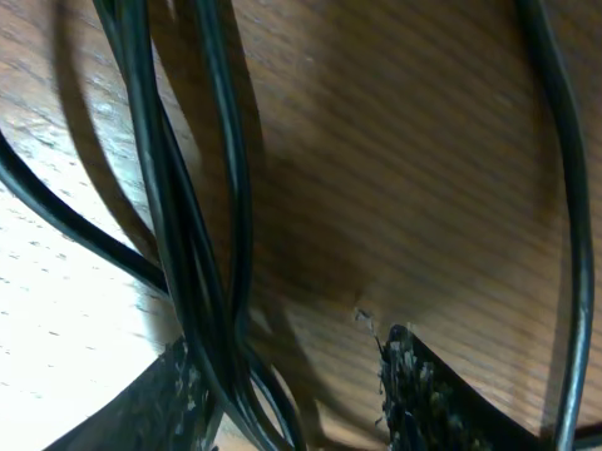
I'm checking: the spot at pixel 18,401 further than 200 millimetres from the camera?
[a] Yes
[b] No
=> b
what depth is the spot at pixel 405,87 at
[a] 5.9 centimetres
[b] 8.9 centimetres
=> b
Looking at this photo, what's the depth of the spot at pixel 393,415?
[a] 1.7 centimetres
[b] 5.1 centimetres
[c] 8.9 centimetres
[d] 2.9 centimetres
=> c
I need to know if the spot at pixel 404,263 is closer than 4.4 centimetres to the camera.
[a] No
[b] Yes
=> a
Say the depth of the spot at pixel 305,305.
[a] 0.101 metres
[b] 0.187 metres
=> a
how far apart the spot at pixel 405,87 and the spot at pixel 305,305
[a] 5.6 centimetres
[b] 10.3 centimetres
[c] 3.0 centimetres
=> a
